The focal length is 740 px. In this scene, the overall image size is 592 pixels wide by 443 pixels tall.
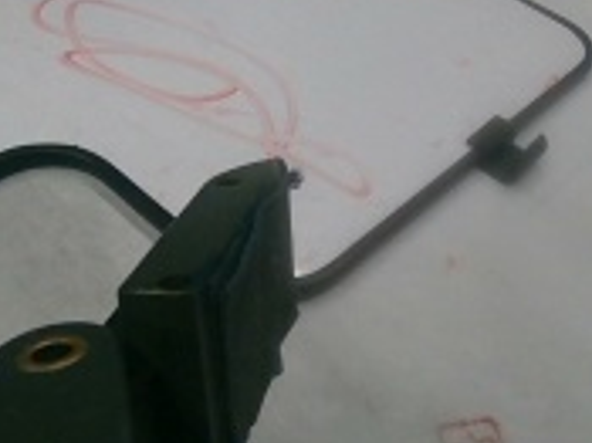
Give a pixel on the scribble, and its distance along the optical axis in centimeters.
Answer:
[174,69], 22.5 centimeters

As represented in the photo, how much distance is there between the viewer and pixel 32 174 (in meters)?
0.201

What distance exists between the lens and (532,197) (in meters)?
0.201

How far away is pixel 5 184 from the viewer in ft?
0.652

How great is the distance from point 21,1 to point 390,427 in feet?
0.576

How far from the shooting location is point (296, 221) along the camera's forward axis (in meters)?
0.188

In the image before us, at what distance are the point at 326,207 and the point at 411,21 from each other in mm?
92

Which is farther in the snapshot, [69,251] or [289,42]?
[289,42]

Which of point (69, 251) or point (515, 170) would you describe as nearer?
point (69, 251)

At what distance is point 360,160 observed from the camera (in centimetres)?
20.3

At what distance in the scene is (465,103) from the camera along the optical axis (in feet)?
0.724

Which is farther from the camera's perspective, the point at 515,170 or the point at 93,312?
the point at 515,170

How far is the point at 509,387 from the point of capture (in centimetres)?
16.4

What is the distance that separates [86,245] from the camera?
0.187m

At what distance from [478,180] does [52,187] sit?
0.112 meters

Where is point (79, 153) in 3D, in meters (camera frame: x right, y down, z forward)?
(-0.054, -0.018, 0.201)

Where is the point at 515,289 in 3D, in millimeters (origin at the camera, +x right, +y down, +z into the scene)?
(56, 17, 181)

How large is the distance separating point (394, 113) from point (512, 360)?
0.084 m
